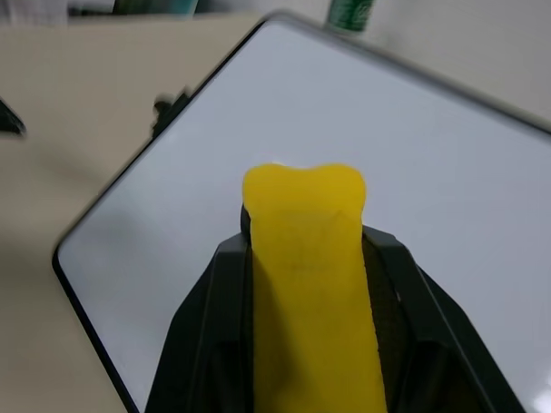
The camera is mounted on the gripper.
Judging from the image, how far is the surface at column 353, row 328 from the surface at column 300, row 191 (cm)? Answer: 3.7 cm
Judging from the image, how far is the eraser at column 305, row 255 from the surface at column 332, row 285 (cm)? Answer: 1.0 cm
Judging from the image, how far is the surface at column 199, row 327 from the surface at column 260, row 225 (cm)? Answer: 3.2 cm
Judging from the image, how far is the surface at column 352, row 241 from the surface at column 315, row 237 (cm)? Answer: 0.9 cm
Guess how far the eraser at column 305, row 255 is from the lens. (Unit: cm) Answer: 8.8 cm
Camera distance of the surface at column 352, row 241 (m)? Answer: 0.091 m
